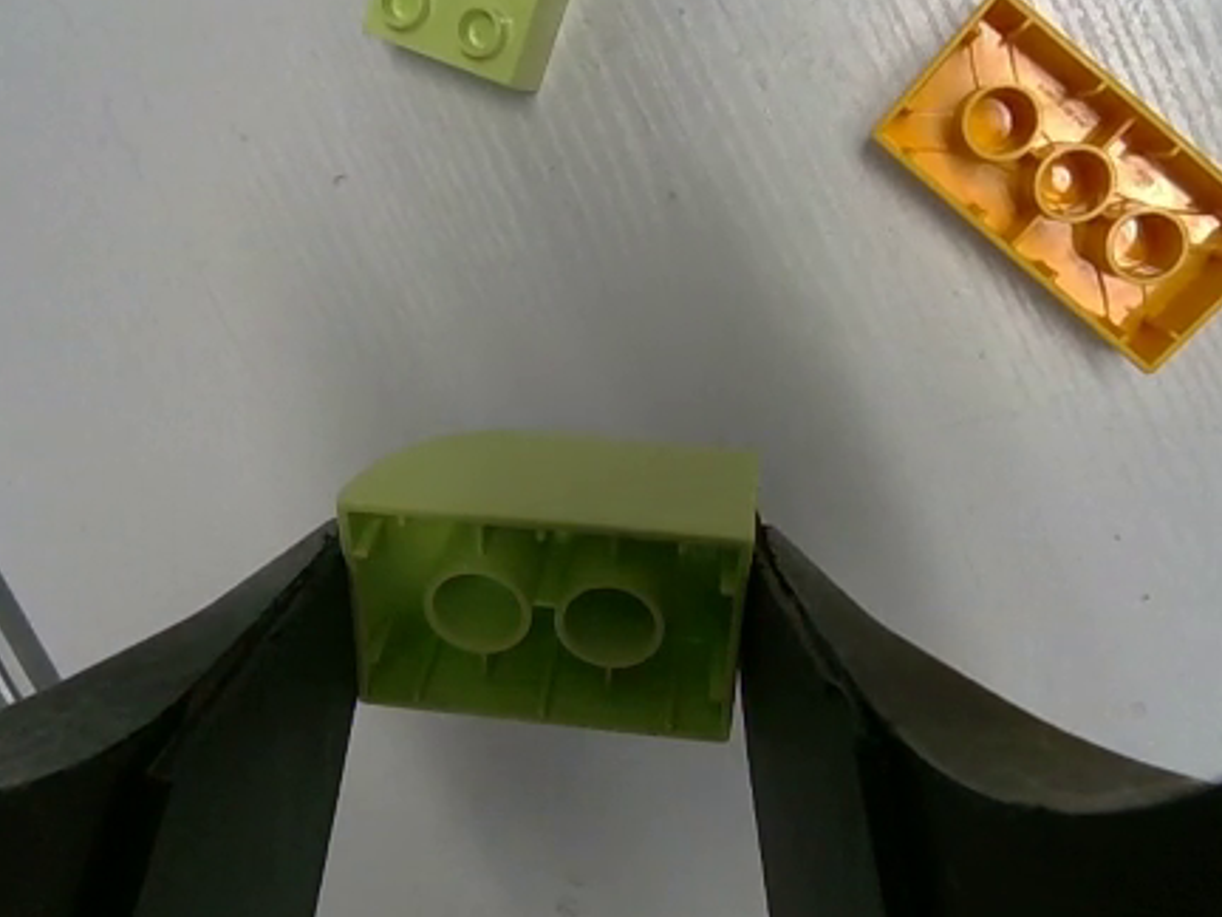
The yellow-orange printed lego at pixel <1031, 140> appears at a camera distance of 18.6 centimetres.
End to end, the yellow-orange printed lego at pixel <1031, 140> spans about 6.3 centimetres.
